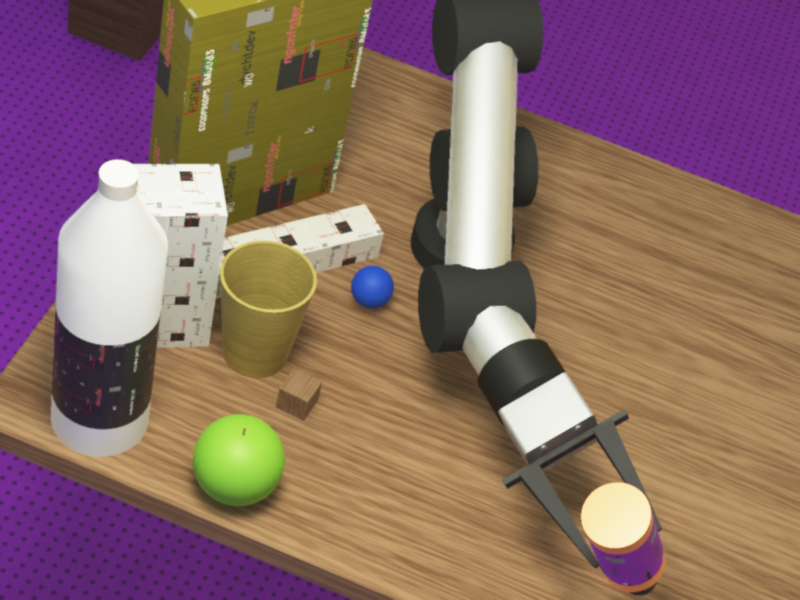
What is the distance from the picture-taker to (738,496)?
5.410 ft

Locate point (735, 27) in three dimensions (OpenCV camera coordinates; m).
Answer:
(0.657, -0.534, 3.395)

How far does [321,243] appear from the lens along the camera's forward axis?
1.72 metres

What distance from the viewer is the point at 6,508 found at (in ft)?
7.76

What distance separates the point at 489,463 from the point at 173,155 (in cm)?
42.0

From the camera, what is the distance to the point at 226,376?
5.371 ft

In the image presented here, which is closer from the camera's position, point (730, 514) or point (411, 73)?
point (730, 514)

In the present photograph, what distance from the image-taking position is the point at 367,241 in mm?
1747

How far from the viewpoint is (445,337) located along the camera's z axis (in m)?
1.54

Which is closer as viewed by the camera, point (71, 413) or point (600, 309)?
point (71, 413)

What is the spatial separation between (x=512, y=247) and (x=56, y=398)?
0.51 meters

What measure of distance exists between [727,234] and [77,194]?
4.111 ft

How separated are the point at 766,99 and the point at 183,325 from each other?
1904mm

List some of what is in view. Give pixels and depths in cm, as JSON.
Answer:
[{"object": "ball", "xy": [372, 287], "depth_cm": 169.6}, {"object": "cube", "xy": [298, 394], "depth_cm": 159.9}]

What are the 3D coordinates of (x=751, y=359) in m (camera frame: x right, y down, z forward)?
(0.360, 0.061, 1.773)

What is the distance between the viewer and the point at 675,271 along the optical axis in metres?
1.84

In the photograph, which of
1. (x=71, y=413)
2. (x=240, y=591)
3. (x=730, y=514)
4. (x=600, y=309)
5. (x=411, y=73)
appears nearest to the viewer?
(x=71, y=413)

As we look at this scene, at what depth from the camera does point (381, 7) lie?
10.635 ft
